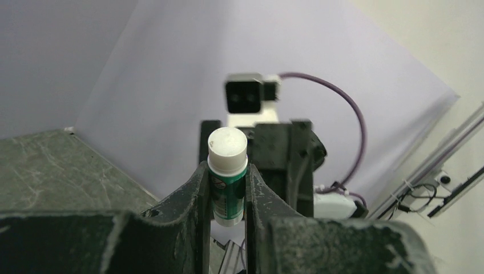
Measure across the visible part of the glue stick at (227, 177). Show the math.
Actual size ≈ 1.7 cm
Opposite edges: (209, 177), (243, 177)
Apparent size = 243 − 209 = 34 px
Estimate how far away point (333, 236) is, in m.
0.032
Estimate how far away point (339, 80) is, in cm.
78.3
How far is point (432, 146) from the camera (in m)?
0.820
